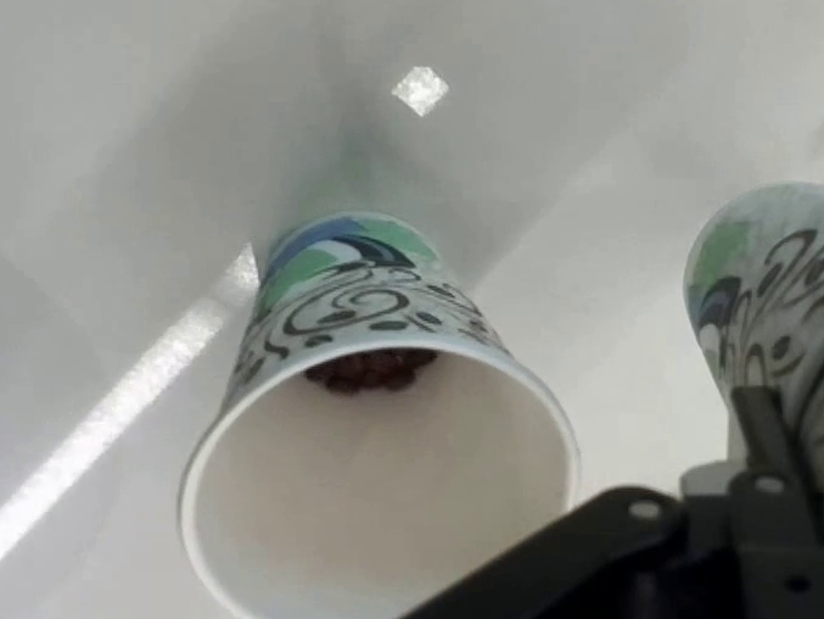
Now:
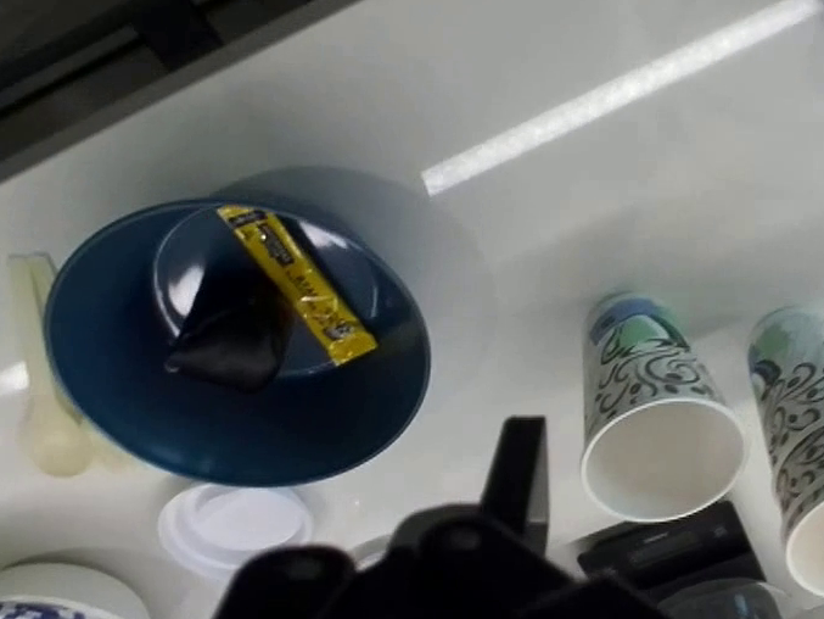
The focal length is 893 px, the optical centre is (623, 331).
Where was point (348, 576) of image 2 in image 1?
on the gripper
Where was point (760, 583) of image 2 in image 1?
out of view
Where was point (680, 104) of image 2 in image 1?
out of view
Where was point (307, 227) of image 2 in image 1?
out of view
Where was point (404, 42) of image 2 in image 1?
out of view
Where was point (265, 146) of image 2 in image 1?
out of view
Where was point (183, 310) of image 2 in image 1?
out of view
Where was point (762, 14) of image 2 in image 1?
out of view
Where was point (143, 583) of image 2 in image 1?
out of view
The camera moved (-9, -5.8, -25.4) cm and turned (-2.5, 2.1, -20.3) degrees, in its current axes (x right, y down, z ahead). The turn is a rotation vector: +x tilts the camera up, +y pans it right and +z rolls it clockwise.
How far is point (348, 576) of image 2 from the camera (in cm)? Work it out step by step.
In image 1: it moves with the camera, so can't triangulate
Depth: about 10.7 cm
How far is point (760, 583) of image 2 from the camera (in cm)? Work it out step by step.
In image 1: out of view, so can't triangulate
Depth: about 68.4 cm
